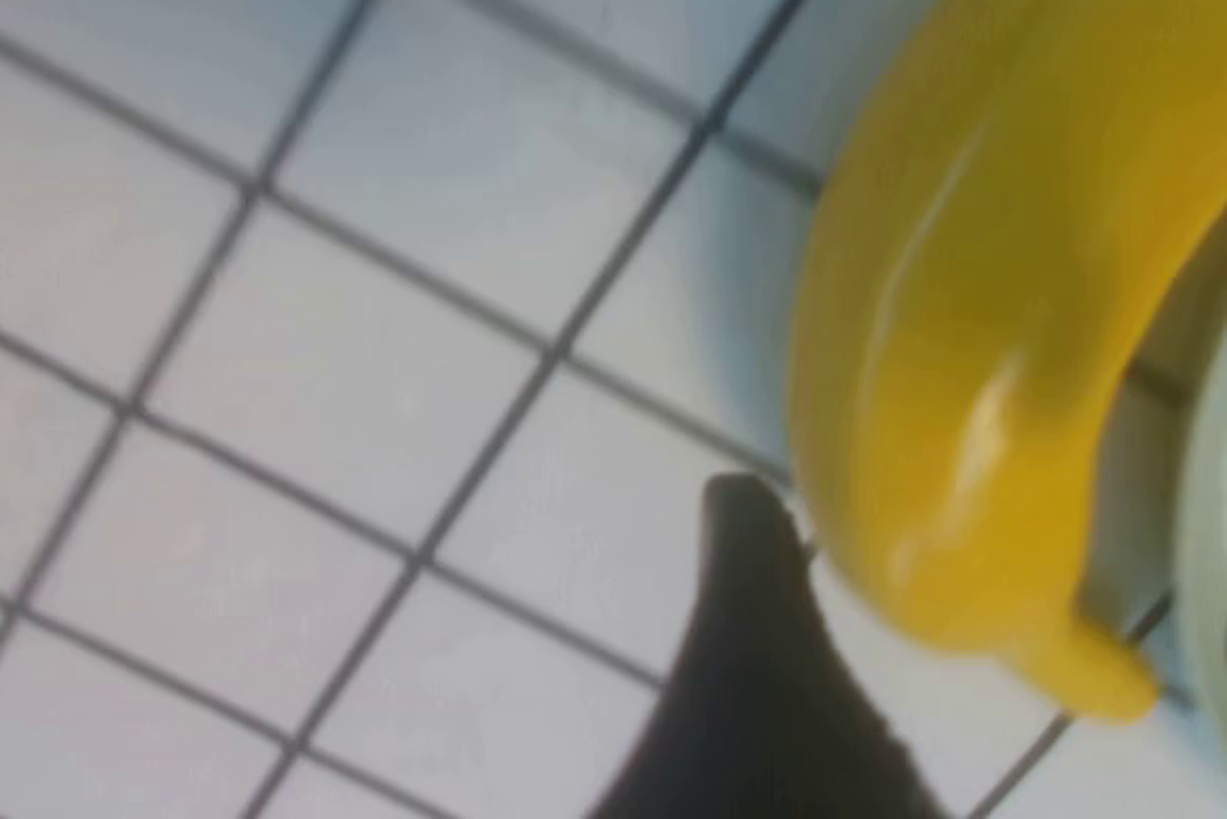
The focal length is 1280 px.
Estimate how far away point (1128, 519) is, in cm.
19.4
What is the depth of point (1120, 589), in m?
0.197
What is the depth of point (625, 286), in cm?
18.8
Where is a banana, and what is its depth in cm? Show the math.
Pixel: (1027, 185)
Endpoints: (818, 211), (1184, 264)
Span in the image = √((1184 − 818)² + (264 − 211)²) = 370 px
Actual span ≈ 4.4 cm
Depth = focal length × actual span ÷ span in the image = 1280 × 4.4 ÷ 370 = 15.2 cm
